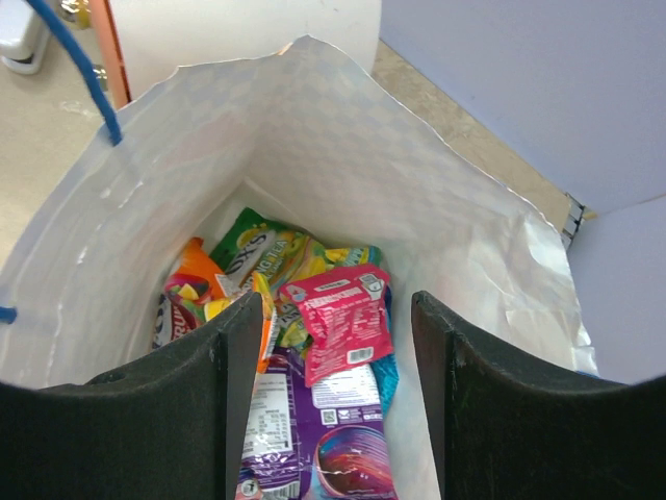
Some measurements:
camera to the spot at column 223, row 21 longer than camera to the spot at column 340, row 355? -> Nope
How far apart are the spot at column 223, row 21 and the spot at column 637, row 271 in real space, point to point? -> 53.9cm
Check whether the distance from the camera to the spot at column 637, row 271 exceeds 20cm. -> Yep
